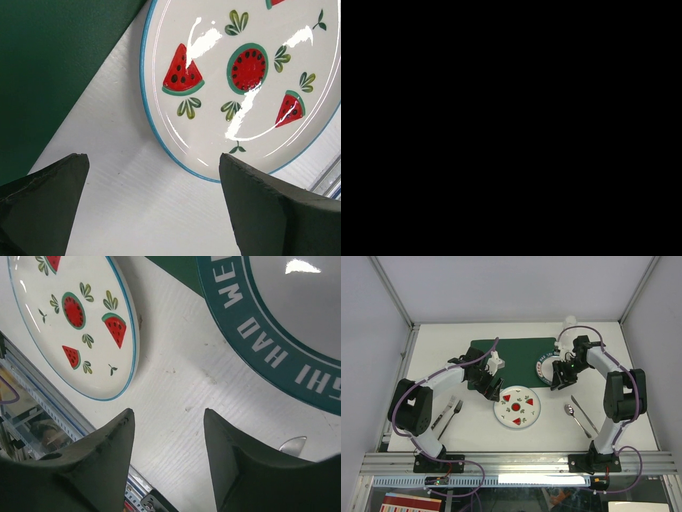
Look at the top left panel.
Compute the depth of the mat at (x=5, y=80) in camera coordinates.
Estimated at 13.8 centimeters.
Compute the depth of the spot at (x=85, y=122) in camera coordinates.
Estimated at 16.6 centimeters.
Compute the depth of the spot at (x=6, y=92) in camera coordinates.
Estimated at 14.0 centimeters.
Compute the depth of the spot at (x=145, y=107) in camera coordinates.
Estimated at 16.9 centimeters.
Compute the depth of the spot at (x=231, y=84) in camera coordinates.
Estimated at 19.8 centimeters.
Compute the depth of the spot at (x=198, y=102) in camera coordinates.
Estimated at 19.1 centimeters.
